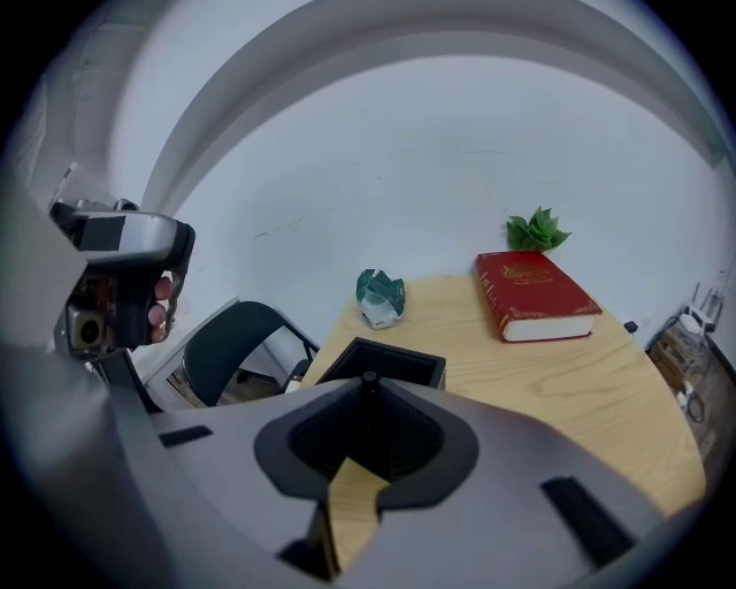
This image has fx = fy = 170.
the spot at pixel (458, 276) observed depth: 0.46 m.
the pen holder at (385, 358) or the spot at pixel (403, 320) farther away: The spot at pixel (403, 320).
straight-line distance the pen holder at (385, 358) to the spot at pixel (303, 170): 0.54 m.
